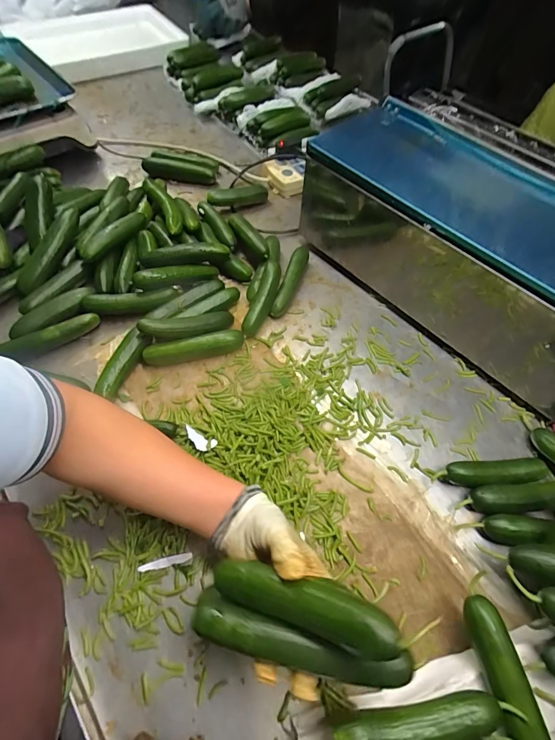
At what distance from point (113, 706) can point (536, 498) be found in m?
0.48

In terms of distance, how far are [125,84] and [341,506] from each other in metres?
1.18

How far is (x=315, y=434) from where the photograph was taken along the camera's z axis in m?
0.45

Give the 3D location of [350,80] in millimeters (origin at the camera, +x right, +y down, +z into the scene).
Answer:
(169, -669, 809)

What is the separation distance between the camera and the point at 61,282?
0.54 meters

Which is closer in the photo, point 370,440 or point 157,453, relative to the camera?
point 157,453

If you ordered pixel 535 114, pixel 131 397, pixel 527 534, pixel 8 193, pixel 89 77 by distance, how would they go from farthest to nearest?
pixel 89 77
pixel 535 114
pixel 8 193
pixel 131 397
pixel 527 534

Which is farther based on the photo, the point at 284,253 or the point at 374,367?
the point at 284,253

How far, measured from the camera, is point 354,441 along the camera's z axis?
45.4cm

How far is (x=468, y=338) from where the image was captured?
0.55 metres

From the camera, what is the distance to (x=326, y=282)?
1.937 ft

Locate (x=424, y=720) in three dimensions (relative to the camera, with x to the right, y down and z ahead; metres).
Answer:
(0.117, 0.280, 0.280)

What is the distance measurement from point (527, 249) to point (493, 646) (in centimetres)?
41.1

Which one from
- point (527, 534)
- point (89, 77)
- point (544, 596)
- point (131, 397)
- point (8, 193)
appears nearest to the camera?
point (544, 596)

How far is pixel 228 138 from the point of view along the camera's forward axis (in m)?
0.78

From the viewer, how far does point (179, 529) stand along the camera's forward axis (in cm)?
38.6

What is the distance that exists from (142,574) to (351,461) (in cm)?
26.4

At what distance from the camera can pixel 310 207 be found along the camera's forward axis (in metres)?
0.59

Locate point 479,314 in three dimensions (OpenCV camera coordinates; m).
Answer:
(0.334, -0.092, 0.578)

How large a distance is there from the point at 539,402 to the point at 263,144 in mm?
730

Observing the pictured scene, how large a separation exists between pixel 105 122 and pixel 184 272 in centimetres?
59.4

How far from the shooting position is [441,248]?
62.7 cm
